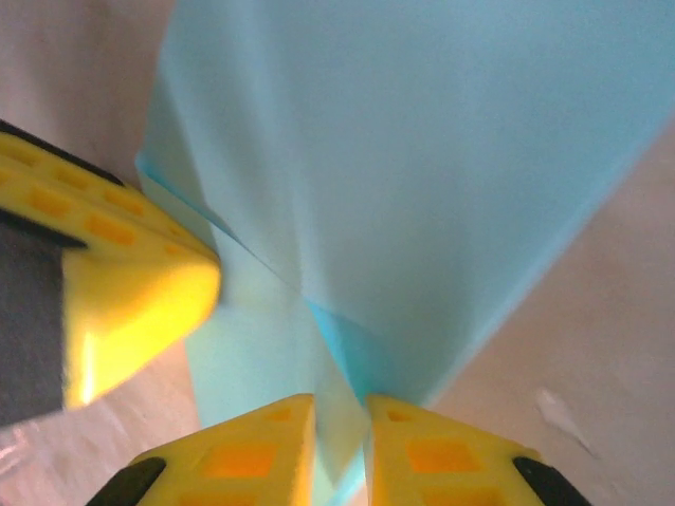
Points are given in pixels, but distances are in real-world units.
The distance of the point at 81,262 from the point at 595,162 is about 8.7 centimetres.
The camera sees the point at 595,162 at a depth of 6.5 centimetres.
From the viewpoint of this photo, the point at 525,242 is 7.2 centimetres away.
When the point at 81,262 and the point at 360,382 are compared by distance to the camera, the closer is the point at 81,262.
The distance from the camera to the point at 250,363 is 10.9 centimetres.
